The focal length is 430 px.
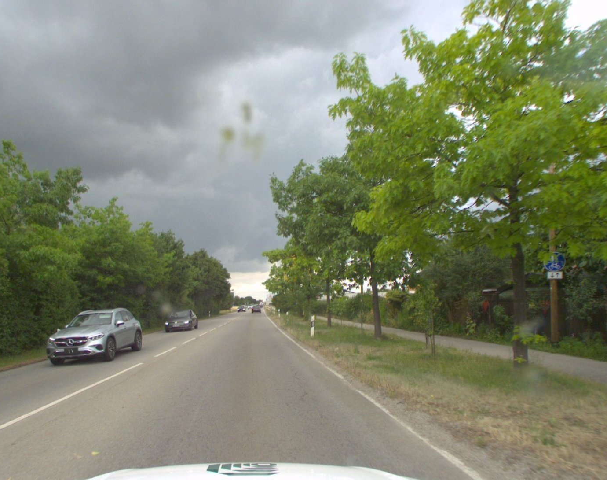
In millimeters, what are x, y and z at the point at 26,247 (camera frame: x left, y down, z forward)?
(10650, 189, 14966)

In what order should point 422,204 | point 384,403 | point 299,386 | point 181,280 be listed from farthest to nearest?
point 181,280 > point 422,204 > point 299,386 > point 384,403

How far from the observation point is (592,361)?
12098mm

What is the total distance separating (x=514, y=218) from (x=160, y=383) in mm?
7068

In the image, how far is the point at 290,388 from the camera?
7.46 metres

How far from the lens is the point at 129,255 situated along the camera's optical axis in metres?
25.8

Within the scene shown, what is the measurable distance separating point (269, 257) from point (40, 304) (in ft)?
40.5

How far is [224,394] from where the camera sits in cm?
682

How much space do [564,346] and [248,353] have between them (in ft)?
30.6

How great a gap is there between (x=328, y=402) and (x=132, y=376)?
4438 millimetres

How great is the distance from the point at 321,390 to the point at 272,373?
206 cm

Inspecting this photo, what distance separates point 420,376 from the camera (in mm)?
7905

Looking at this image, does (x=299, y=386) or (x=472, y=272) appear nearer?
(x=299, y=386)

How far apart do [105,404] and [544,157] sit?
6675 mm

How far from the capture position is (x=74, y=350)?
38.2 feet

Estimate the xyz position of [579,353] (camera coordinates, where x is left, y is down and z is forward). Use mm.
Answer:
(-7649, 3269, 13188)

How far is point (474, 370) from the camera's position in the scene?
8.46 m

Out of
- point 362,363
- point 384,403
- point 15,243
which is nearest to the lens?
point 384,403

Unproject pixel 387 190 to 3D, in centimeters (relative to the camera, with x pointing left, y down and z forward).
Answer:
(-120, -71, 697)

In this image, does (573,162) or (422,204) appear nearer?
(573,162)

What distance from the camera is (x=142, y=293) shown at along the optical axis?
91.5ft

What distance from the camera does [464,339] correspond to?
747 inches

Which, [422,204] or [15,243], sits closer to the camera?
[422,204]
